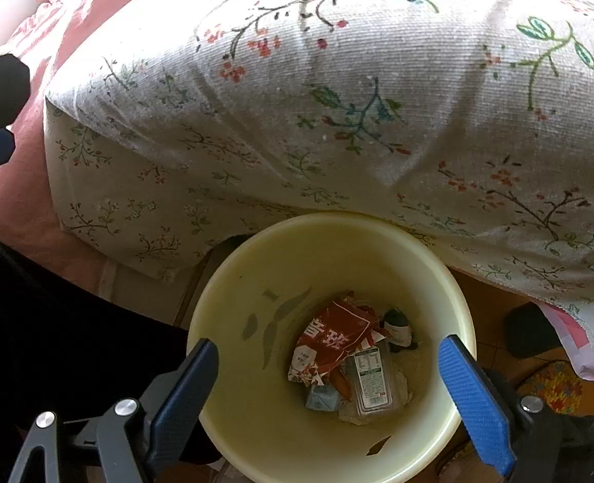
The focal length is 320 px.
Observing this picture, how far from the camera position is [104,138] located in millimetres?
230

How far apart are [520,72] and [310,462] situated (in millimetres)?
288

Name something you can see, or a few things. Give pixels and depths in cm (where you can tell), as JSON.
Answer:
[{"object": "clear plastic packet", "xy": [372, 376]}, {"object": "wooden floor", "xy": [484, 309], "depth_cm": 38.2}, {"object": "pale yellow bin", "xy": [236, 284], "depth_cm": 27.1}, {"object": "red snack wrapper", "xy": [337, 333], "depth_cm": 38.2}]

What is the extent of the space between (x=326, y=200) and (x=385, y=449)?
22.2 centimetres

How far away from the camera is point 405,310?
0.374m

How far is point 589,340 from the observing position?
0.536ft

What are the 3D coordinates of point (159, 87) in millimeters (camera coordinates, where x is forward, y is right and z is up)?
(119, -62, 68)

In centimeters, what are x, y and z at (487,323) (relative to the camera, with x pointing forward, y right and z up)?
(37.4, 26.6, -11.3)

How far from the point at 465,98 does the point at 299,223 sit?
7.42 inches

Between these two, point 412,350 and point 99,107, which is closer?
point 99,107

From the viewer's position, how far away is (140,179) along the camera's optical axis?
273 millimetres

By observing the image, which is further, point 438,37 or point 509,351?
point 509,351

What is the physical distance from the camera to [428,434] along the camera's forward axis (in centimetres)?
17.8

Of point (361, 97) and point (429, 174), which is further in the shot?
point (429, 174)

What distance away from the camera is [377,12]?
0.224 feet

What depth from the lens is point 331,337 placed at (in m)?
0.381

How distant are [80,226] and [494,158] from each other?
329mm

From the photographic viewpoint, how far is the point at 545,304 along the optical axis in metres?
0.214
